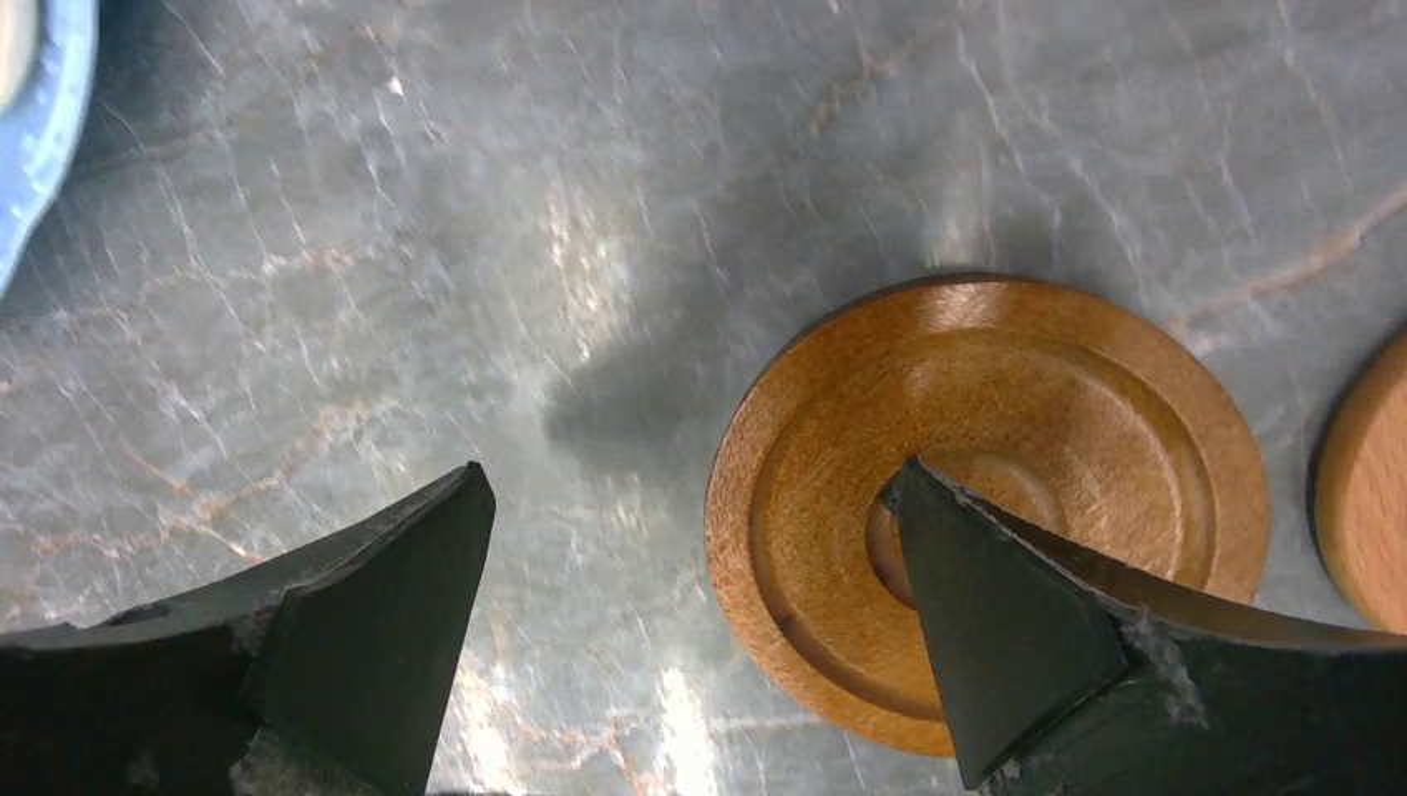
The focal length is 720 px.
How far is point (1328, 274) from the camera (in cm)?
12.9
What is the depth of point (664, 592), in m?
0.178
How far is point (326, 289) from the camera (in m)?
0.170
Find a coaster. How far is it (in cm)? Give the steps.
Pixel: (1029, 415)
Opposite edges: (729, 618), (1208, 370)
Apparent size = √((1208 − 729)² + (618 − 370)²) = 539 px
True size ≈ 10.7 cm
Distance from the camera = focal length × true size ÷ apparent size = 720 × 10.7 ÷ 539 = 14.3 cm
